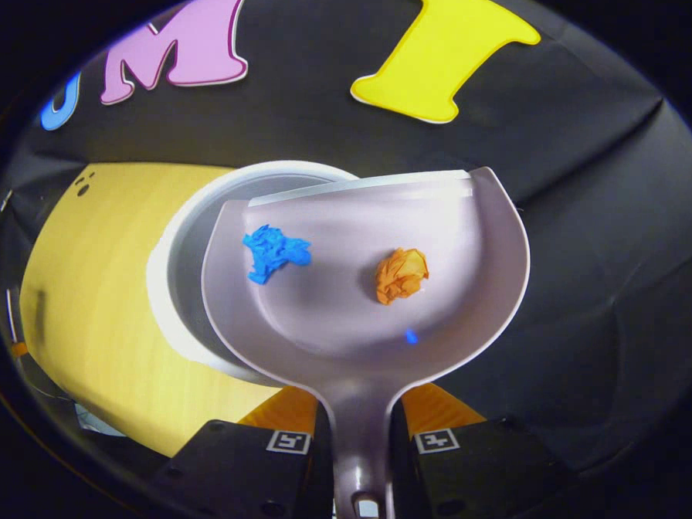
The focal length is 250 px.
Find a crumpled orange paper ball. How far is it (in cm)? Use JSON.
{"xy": [401, 274], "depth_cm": 15.2}
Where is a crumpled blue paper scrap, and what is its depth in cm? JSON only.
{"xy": [273, 252], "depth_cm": 17.0}
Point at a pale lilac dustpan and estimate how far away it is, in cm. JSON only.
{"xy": [327, 317], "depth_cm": 15.8}
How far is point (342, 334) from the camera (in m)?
0.152
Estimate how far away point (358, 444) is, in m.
0.076
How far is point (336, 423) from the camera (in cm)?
8.6
